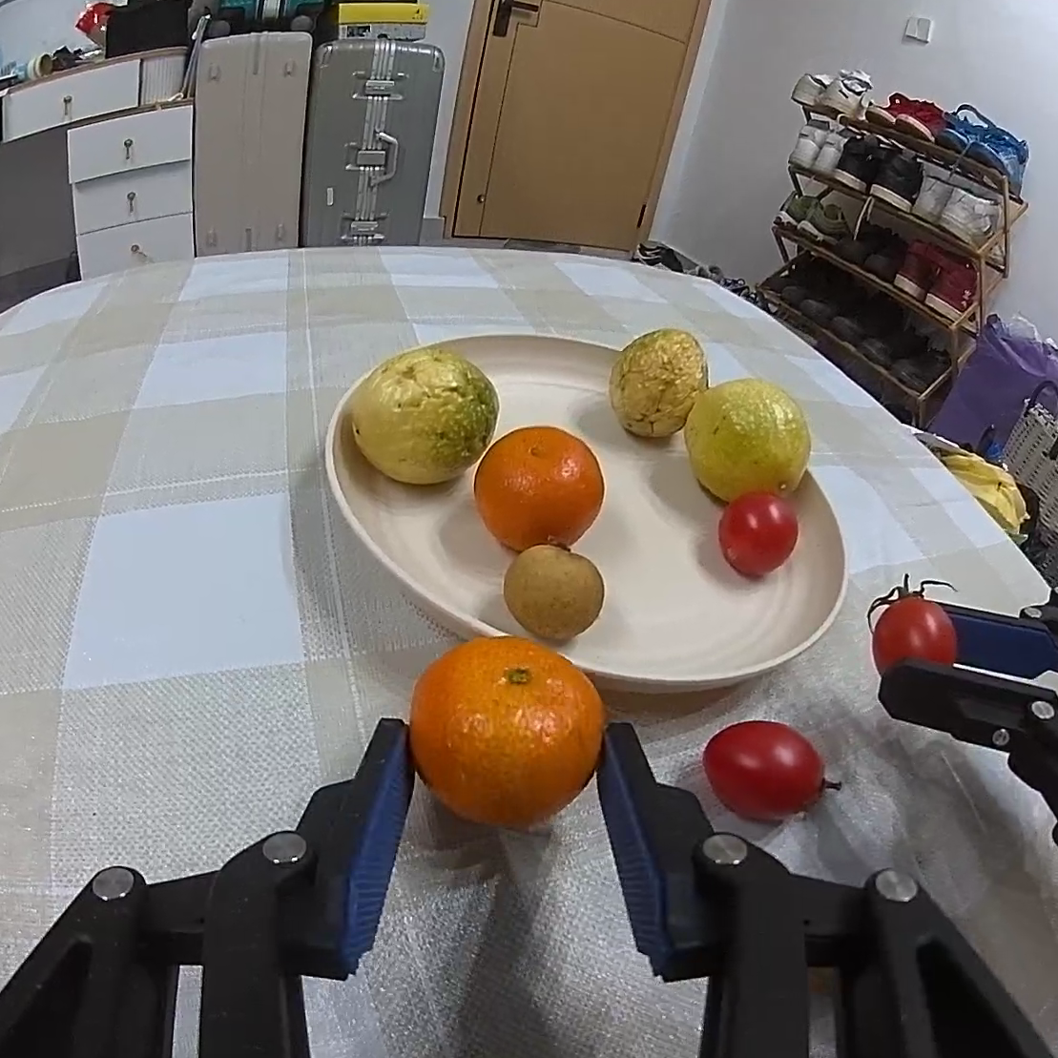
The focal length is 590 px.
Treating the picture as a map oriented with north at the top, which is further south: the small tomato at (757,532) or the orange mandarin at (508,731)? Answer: The orange mandarin.
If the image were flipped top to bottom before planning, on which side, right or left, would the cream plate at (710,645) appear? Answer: Right.
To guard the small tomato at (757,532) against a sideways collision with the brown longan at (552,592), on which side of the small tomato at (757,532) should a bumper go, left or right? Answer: Left.
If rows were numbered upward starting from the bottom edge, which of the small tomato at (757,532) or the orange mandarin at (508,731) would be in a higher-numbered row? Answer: The small tomato.
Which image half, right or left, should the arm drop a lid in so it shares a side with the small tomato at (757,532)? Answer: Right.
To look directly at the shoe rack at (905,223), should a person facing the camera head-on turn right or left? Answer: Left.
